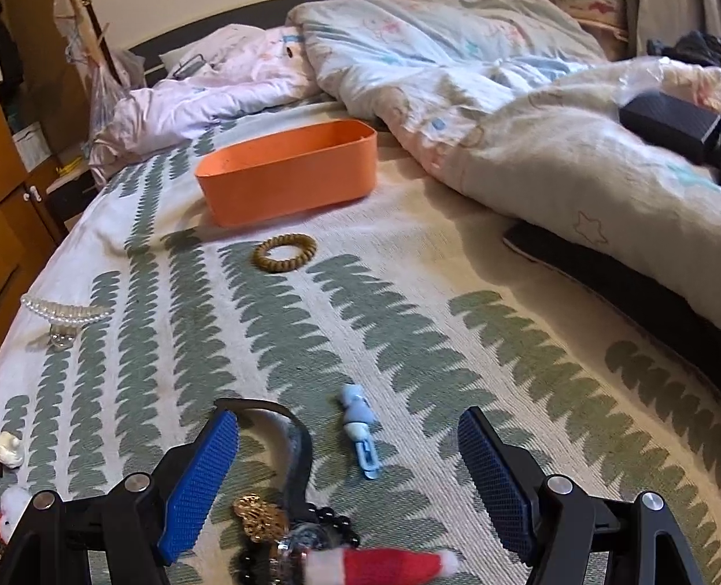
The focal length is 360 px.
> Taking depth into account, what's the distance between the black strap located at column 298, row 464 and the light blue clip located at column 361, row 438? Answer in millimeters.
I get 35mm.
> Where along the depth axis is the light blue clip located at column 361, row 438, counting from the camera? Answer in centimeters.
Close to 16.9cm.
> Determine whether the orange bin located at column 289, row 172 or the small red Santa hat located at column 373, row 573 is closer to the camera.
The small red Santa hat, by the look of it.
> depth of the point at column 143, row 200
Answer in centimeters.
Looks like 56.2cm.
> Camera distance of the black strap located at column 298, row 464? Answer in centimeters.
About 16.5cm.
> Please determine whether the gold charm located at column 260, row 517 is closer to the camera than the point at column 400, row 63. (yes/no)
yes
